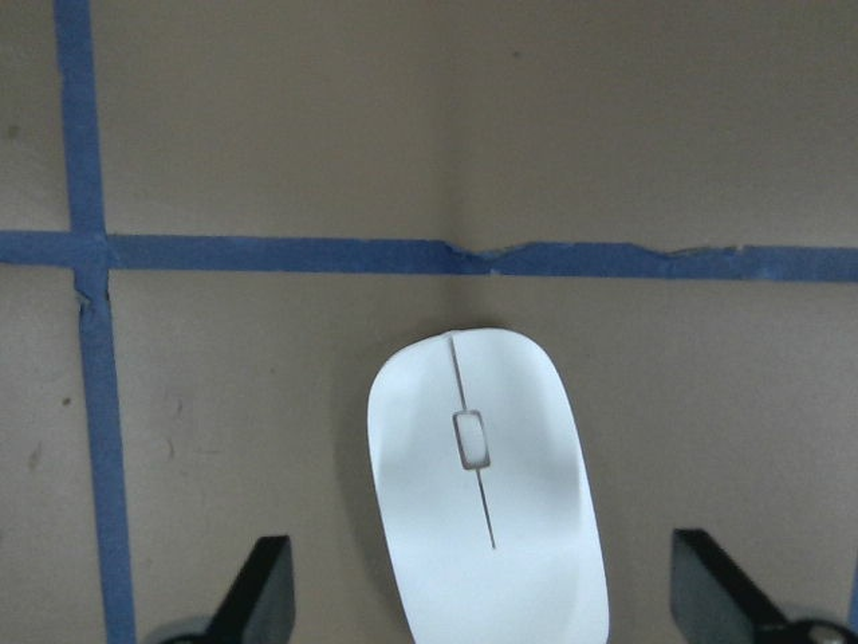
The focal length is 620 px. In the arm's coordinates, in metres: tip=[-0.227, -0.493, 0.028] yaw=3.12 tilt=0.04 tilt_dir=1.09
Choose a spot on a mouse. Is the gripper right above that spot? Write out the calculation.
Mouse: at (480, 482)
Spot straight below the gripper: (477, 535)
Gap right in the image ≈ 0.001 m
Gap up in the image ≈ 0.015 m
Image right, in the arm's axes = (cos(yaw), sin(yaw)) = (cos(3.12), sin(3.12)) = (-1.000, 0.022)
Image up, in the arm's axes = (-sin(yaw), cos(yaw)) = (-0.022, -1.000)
Move = gap right × image right + gap up × image up = 0.001 × (-1.000, 0.022) + 0.015 × (-0.022, -1.000) = (-0.001, -0.015) m
Target = tip + move = (-0.227, -0.493) + (-0.001, -0.015) = (-0.228, -0.508) m
Distance to move = √((-0.001)² + (-0.015)²) = 0.015 m
Lined up (within 0.02 m)? 0.015 < 0.02, so yes
